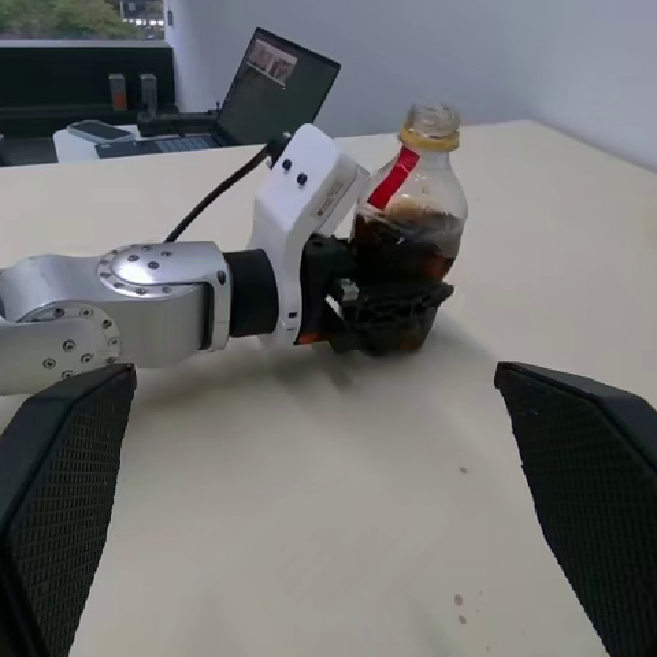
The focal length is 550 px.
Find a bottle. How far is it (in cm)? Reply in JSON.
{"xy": [412, 211], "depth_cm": 30.3}
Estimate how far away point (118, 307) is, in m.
0.245
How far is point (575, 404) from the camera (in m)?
0.079
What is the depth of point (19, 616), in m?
0.060
